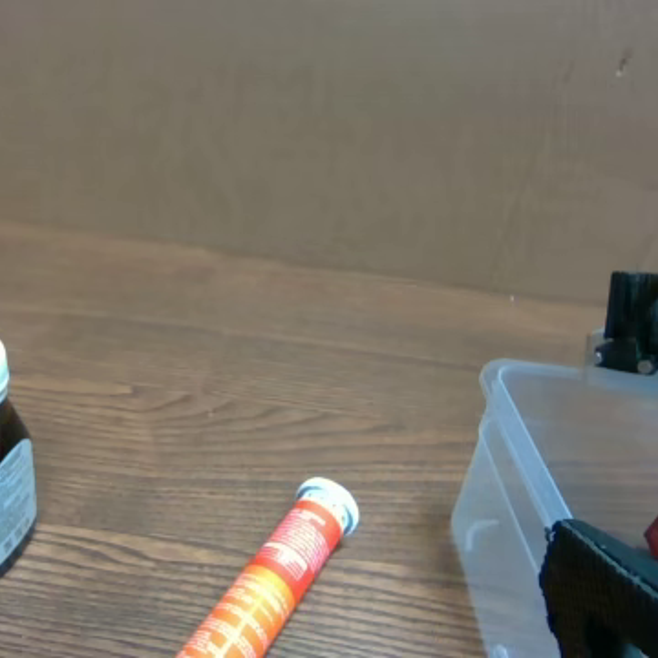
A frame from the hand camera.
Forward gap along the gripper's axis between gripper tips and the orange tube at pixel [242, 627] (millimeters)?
84 millimeters.
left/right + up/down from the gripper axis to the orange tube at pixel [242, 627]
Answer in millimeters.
6 millimeters left, 131 millimeters down.
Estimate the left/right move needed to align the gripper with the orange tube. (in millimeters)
6 millimeters left.
